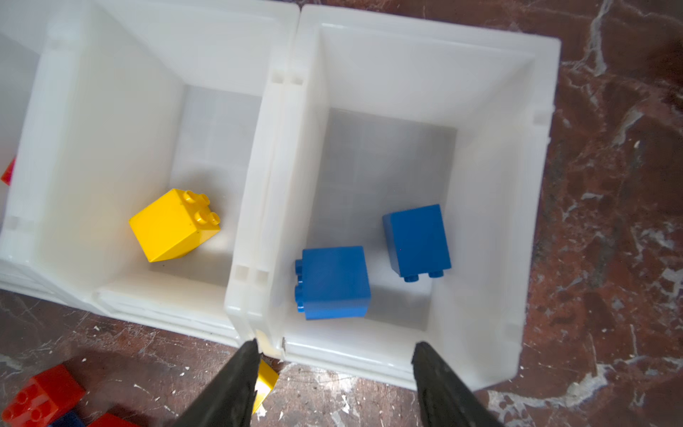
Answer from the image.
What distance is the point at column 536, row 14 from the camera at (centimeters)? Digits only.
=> 18.7
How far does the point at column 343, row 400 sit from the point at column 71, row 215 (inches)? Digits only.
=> 8.1
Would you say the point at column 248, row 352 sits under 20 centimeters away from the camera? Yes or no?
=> Yes.
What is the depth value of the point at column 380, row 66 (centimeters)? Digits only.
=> 13.2
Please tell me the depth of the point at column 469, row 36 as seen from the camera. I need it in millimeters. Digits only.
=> 110
